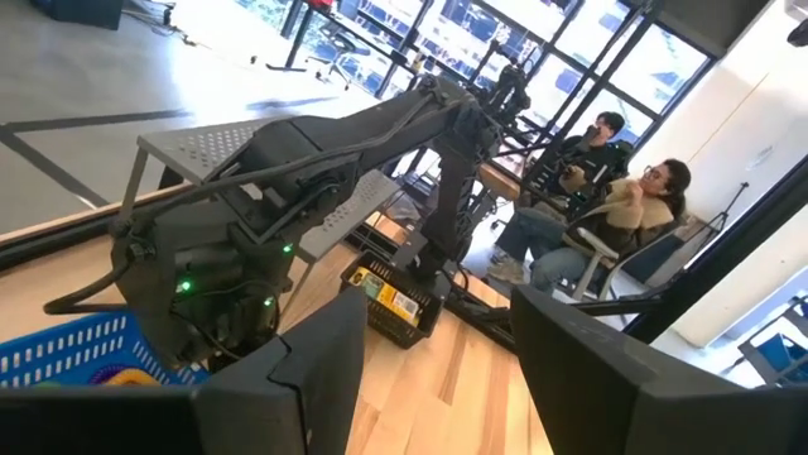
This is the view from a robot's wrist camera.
Relative to the TCP, is the blue basket at pixel column 73, row 354 off to the right?
No.
on the wrist cam picture how far up or down is the blue basket at pixel column 73, row 354 from where the fingers aim
No need to be exact.
0.16 meters down.
Distance the end effector must still advance to come level with the blue basket at pixel column 73, row 354? No need to be exact.
0.20 meters.
